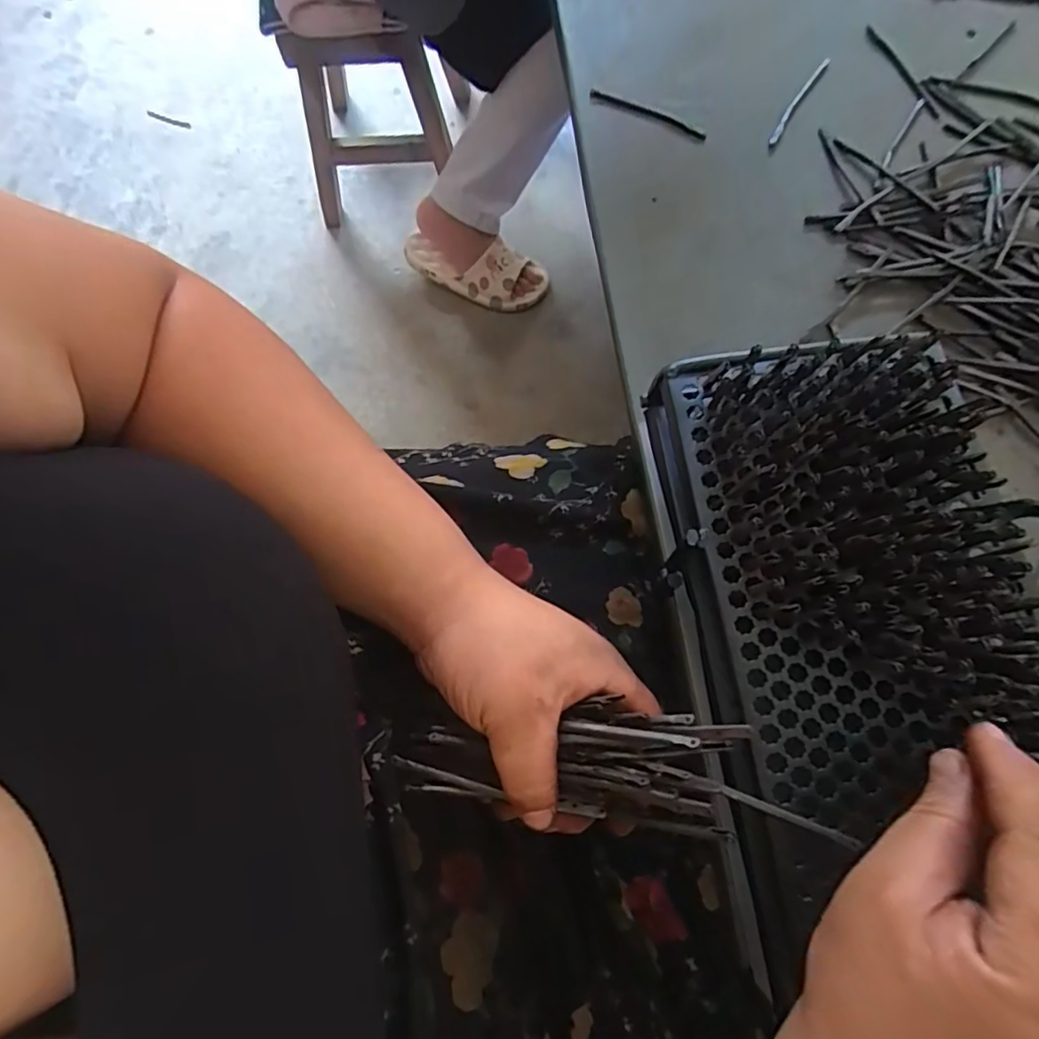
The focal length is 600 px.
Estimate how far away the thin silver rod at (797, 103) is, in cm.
46.9
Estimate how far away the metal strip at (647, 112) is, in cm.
47.2
